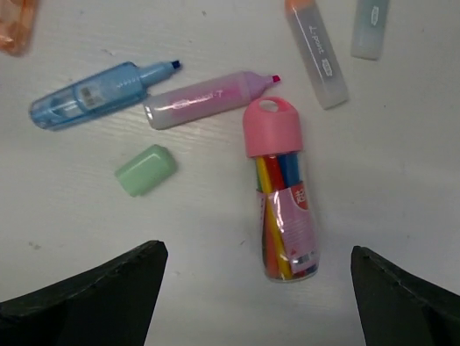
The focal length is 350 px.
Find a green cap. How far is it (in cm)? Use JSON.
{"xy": [153, 166], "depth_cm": 25.4}
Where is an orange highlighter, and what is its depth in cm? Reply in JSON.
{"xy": [301, 12], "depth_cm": 25.3}
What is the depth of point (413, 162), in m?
0.29
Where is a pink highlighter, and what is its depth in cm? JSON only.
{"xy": [212, 97], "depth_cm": 25.2}
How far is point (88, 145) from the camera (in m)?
0.26
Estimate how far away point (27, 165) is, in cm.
25.9
